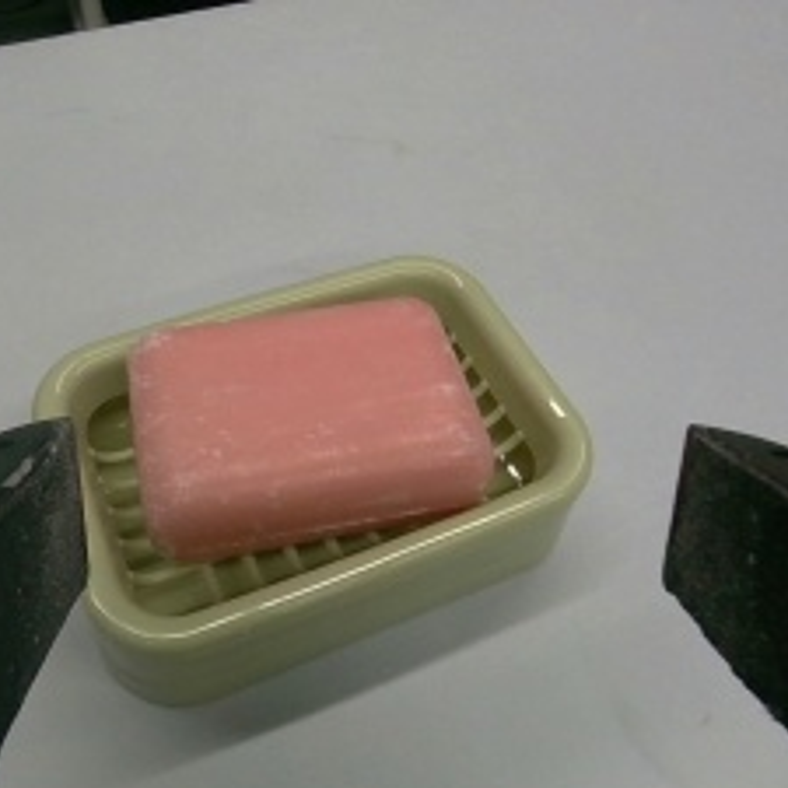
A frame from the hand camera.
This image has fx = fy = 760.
the soap length estimate: 73 mm
required jaw opening for the soap: 52 mm
